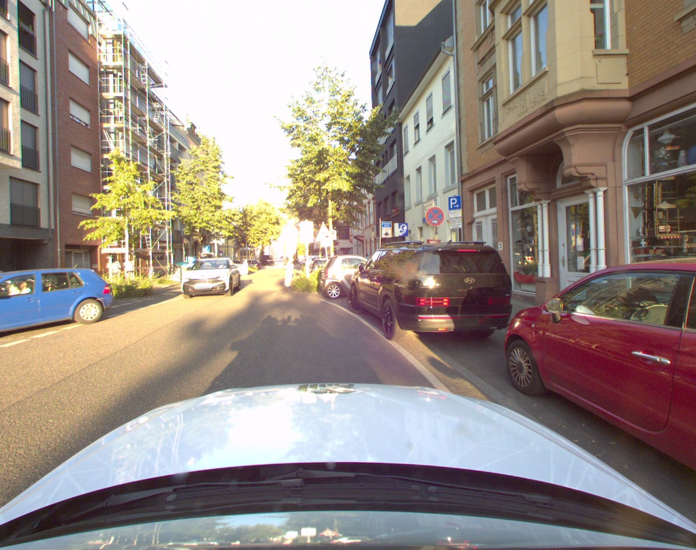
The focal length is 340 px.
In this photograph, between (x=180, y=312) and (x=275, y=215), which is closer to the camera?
(x=180, y=312)

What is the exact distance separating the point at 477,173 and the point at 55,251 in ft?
69.5

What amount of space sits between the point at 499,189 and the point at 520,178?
8.46ft

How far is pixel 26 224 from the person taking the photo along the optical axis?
609 inches

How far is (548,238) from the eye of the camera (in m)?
9.30

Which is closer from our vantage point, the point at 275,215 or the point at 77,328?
the point at 77,328

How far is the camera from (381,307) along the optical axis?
671 centimetres

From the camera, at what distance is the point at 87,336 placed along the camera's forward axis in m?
6.70

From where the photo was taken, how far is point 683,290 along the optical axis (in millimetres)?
2515

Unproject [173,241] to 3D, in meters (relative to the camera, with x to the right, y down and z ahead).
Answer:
(-16.97, -3.18, 31.91)

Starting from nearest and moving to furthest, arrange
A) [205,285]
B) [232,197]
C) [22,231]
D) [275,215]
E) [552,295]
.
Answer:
[552,295], [205,285], [22,231], [232,197], [275,215]

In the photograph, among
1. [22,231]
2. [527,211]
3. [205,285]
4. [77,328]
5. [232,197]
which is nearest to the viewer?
[77,328]

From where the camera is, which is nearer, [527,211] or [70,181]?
[527,211]

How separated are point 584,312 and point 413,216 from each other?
1830 cm

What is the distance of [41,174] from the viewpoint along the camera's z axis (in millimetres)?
16312

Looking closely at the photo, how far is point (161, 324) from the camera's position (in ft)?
25.5

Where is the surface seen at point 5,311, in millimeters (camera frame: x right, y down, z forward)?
(-7157, 753, 6698)

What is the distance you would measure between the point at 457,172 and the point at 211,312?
1138 cm

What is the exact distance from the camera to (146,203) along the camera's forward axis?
1578 cm

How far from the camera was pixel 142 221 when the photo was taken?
14.6m

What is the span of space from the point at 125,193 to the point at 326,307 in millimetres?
11326

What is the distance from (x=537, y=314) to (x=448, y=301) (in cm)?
179

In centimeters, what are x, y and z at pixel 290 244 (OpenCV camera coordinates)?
(-284, -146, 1643)
